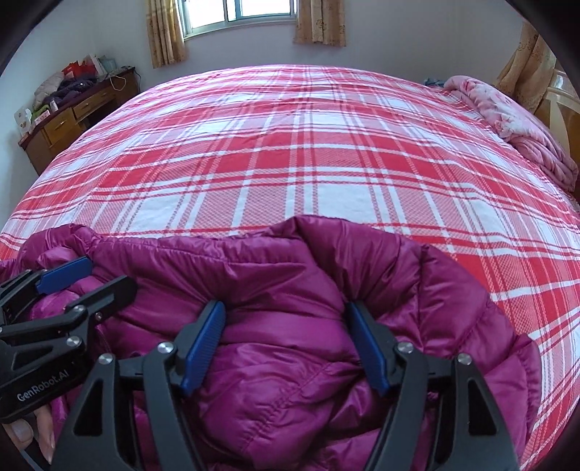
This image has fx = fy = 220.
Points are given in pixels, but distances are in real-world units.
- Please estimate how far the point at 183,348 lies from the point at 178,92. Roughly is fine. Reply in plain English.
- Close to 28 inches.
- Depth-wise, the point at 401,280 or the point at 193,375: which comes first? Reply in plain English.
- The point at 193,375 is closer.
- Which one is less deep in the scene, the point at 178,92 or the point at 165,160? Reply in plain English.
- That would be the point at 165,160.
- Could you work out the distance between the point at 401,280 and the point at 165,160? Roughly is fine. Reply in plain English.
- About 10 inches apart.
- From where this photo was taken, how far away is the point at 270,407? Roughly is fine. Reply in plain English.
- Roughly 3 inches.
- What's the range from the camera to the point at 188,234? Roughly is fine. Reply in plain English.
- The camera is 6 inches from the point at 188,234.
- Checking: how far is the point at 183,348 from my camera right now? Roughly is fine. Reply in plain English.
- I'd say 3 inches.
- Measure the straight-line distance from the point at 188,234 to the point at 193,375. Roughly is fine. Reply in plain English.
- Straight line: 4 inches.
